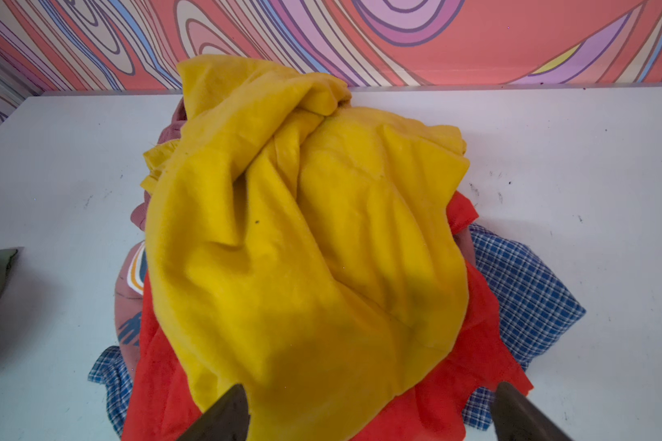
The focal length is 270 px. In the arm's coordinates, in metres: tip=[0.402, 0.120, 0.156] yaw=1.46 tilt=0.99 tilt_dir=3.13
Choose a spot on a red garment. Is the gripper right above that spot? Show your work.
Red garment: pixel (418, 424)
Going straight down, the gripper lands at: (379, 400)
Offset right in the image: about 0.020 m
Offset up in the image: about -0.012 m
Image right, in the arm's axes = (cos(yaw), sin(yaw)) = (cos(1.46), sin(1.46)) = (0.111, 0.994)
Image up, in the arm's axes = (-sin(yaw), cos(yaw)) = (-0.994, 0.111)
Move = offset right * image right + offset up * image up = 0.020 * (0.111, 0.994) + (-0.012) * (-0.994, 0.111) = (0.014, 0.019) m
Target = tip + move = (0.402, 0.120) + (0.014, 0.019) = (0.416, 0.139) m
Distance to move = sqrt(0.014^2 + 0.019^2) = 0.024 m
Lined up (within 0.02 m)? 0.024 >= 0.02, so no
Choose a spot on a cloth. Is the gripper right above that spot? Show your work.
Cloth: pixel (109, 372)
Going straight down, the gripper lands at: (379, 400)
Offset right in the image: about -0.183 m
Offset up in the image: about 0.017 m
Image right, in the arm's axes = (cos(yaw), sin(yaw)) = (cos(1.46), sin(1.46)) = (0.111, 0.994)
Image up, in the arm's axes = (-sin(yaw), cos(yaw)) = (-0.994, 0.111)
Move = offset right * image right + offset up * image up = -0.183 * (0.111, 0.994) + 0.017 * (-0.994, 0.111) = (-0.037, -0.180) m
Target = tip + move = (0.402, 0.120) + (-0.037, -0.180) = (0.365, -0.060) m
Distance to move = sqrt((-0.037)^2 + (-0.180)^2) = 0.184 m
Lined up (within 0.02 m)? 0.184 >= 0.02, so no
